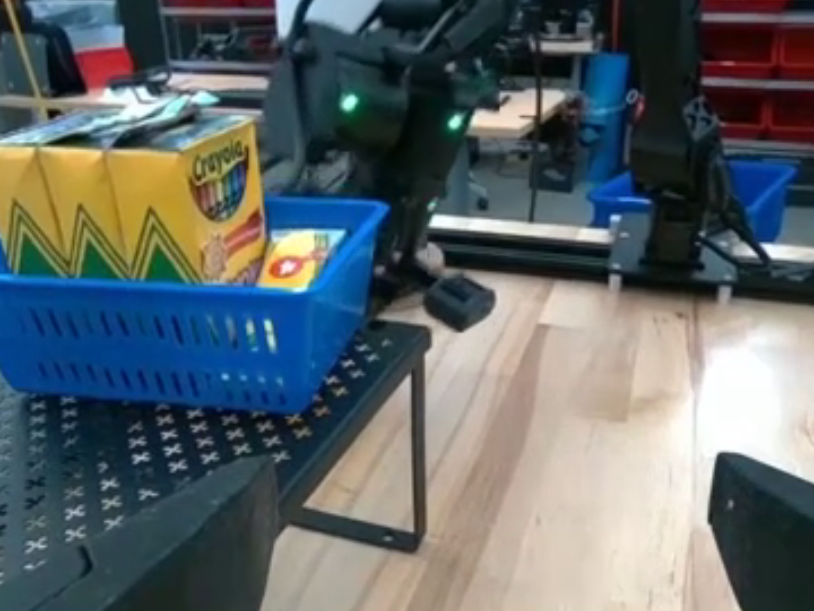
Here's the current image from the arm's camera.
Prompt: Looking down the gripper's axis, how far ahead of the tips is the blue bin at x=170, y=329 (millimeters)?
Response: 164

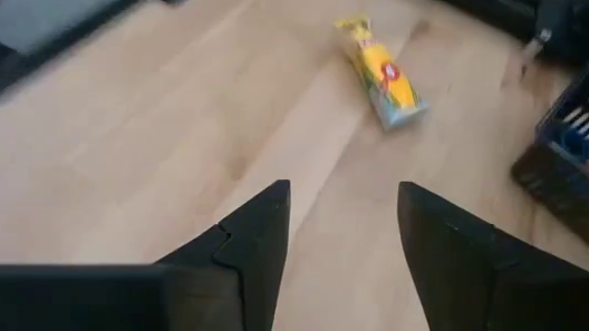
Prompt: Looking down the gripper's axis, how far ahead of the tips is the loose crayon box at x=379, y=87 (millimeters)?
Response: 159

